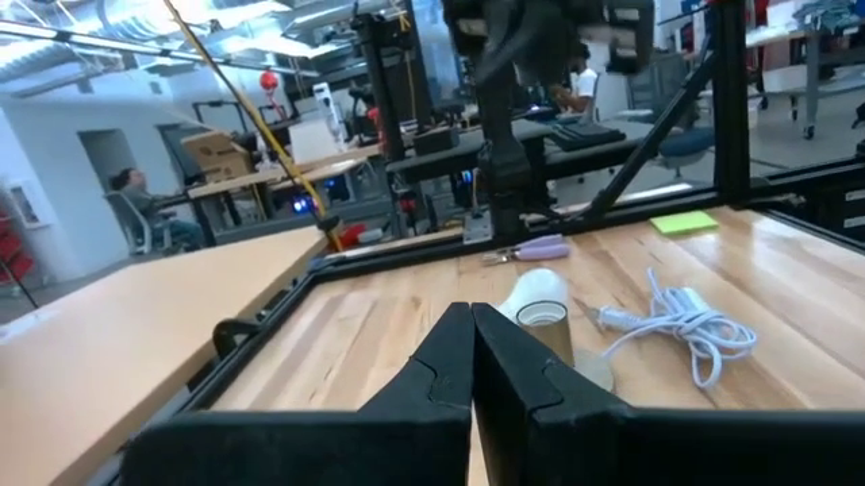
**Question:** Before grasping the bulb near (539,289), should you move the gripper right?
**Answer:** yes

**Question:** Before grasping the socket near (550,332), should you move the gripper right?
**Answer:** yes

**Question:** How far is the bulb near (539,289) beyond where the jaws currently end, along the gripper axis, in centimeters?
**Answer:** 29.6 cm from the fingertips.

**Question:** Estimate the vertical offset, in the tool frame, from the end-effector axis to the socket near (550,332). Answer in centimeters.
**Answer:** Shift 11.9 cm down.

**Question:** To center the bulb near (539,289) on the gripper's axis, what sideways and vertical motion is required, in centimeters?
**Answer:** The gripper should go 9.1 cm right and 13.1 cm down.

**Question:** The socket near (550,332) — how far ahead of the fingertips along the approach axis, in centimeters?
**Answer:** 19.3 cm along the approach axis.

